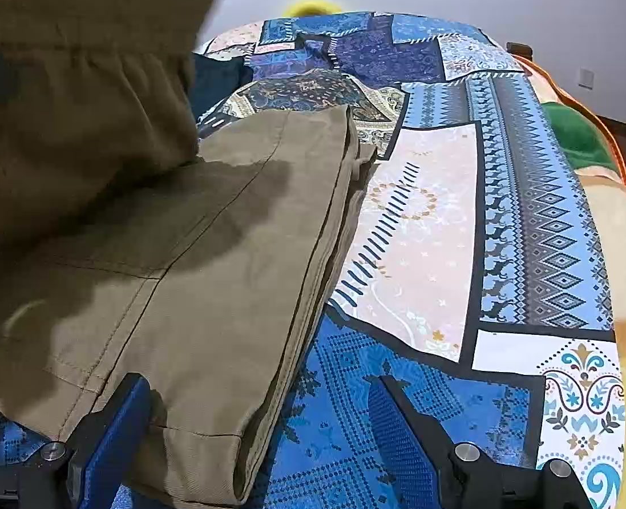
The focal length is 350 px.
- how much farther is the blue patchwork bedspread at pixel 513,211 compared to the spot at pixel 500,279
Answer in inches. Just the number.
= 1.4
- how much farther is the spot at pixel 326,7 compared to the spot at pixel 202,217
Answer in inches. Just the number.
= 41.2
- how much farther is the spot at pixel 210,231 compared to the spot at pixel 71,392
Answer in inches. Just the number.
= 2.8
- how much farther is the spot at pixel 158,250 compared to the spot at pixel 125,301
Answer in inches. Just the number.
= 0.9
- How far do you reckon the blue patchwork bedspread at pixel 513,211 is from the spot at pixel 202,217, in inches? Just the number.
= 8.2
